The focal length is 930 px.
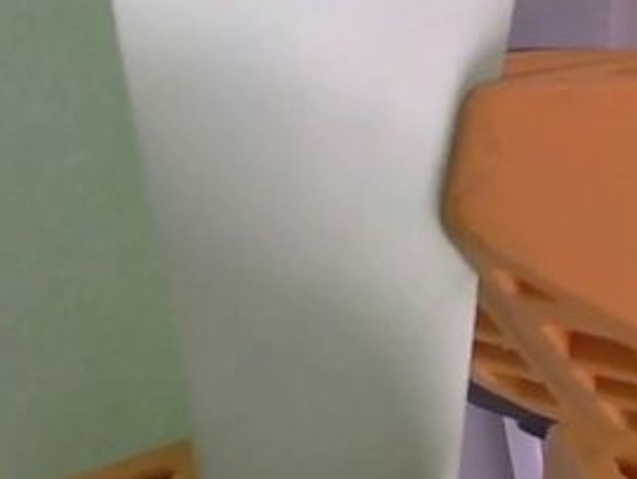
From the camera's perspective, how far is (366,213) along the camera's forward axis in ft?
0.280

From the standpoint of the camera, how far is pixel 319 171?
0.263 feet

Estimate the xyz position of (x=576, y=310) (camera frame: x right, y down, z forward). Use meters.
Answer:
(0.027, 0.007, 0.096)

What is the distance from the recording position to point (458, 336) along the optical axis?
99 millimetres

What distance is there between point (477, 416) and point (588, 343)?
708 mm

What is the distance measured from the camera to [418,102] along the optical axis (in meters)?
0.088

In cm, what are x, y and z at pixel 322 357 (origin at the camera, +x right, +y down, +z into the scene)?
(0.0, 1.0, 8.4)

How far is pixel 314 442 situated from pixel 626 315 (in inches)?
1.34

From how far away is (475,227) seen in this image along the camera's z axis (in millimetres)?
92

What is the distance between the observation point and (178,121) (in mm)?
69

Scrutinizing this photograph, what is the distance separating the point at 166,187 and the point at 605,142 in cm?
4.7

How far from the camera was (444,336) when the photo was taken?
0.097 m

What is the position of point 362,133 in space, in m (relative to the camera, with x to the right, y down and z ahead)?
(0.004, -0.010, 0.083)

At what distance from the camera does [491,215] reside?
9.2cm

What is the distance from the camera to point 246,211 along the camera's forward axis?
0.075 metres

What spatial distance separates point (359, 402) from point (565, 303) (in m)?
0.024
